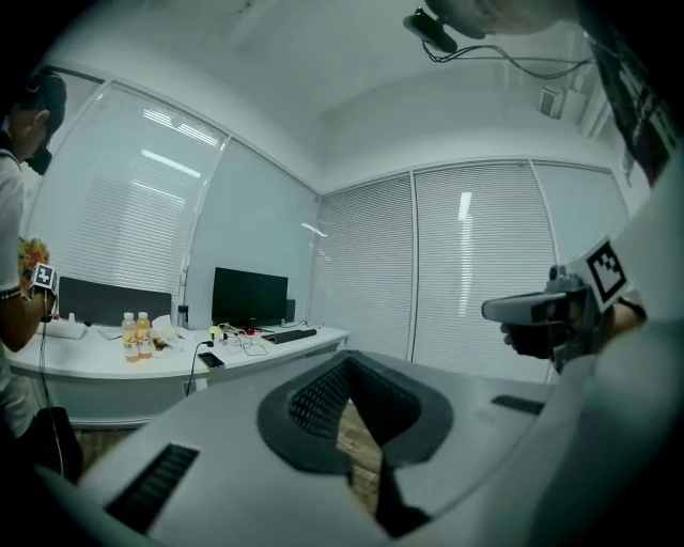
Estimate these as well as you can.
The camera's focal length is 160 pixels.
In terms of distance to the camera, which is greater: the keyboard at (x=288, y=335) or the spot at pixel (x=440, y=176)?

the spot at pixel (x=440, y=176)

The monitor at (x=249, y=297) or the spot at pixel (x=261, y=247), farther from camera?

the spot at pixel (x=261, y=247)

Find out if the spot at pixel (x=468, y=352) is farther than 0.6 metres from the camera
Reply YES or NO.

YES

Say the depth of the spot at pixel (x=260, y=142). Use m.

1.28 metres

